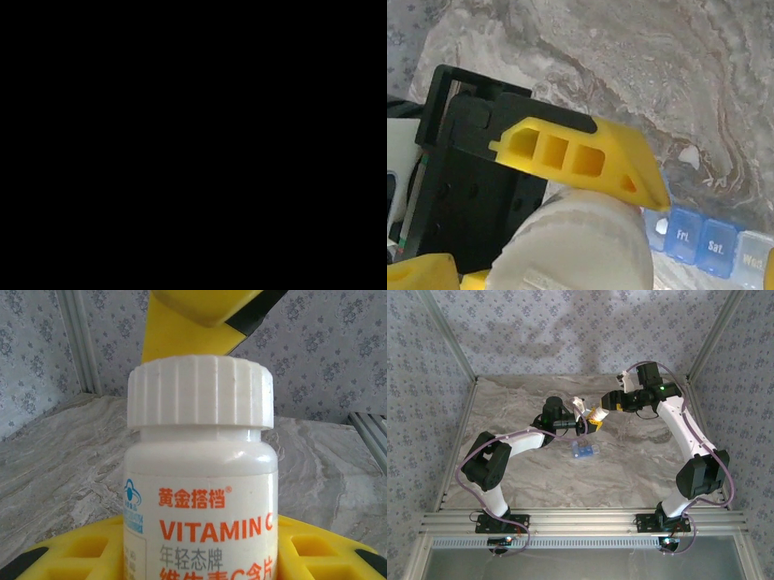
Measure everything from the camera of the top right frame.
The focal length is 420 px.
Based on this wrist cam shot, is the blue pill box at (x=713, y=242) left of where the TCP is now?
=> No
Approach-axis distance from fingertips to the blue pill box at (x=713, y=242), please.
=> 17.6 cm
